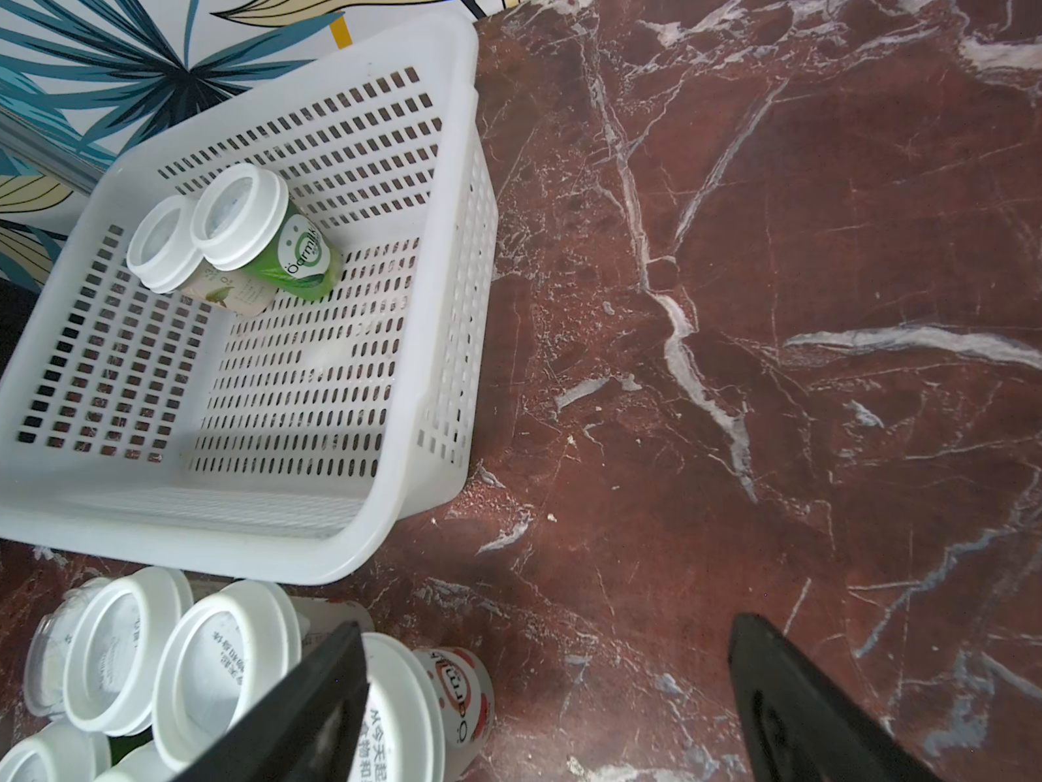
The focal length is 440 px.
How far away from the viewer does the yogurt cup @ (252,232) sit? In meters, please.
0.288 meters.

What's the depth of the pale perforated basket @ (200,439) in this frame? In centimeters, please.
36.2 centimeters.

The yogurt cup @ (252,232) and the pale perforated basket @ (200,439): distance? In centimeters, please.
17.9 centimeters.

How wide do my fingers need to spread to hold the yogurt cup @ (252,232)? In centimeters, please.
6.3 centimeters.

